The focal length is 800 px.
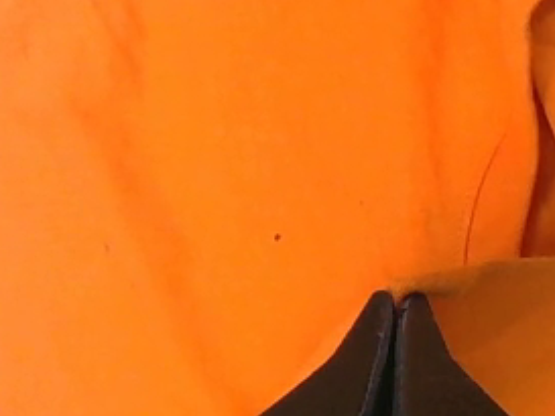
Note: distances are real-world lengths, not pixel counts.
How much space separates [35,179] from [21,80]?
3.8 cm

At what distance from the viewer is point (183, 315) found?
0.30 metres

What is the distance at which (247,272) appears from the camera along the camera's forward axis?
0.28 metres

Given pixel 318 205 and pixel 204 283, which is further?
pixel 204 283

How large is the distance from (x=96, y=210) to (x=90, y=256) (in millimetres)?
19

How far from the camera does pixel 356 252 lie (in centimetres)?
25.9

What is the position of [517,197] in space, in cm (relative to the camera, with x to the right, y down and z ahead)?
(7.0, -0.3, 22.8)

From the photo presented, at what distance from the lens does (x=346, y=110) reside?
10.01 inches

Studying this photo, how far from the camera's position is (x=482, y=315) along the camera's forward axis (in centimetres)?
16.3

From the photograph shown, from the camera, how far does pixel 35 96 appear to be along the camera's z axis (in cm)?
32.4

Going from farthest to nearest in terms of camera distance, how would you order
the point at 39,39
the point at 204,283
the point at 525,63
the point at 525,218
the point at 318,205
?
the point at 39,39, the point at 204,283, the point at 318,205, the point at 525,218, the point at 525,63

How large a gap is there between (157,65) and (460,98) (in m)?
0.11

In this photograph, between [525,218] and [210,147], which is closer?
[525,218]

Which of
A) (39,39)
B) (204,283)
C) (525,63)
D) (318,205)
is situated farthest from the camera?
(39,39)

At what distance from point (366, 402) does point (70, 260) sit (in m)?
0.25

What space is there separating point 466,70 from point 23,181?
186 millimetres

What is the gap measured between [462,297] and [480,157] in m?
0.09

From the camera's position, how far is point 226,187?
28.2cm

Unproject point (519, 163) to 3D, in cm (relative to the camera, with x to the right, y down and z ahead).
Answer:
(7.0, -1.3, 22.6)

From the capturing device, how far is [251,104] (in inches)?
10.74

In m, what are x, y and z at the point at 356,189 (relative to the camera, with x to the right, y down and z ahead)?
(0.026, -0.006, 0.256)

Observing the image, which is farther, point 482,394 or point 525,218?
point 525,218

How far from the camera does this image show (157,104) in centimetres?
29.3
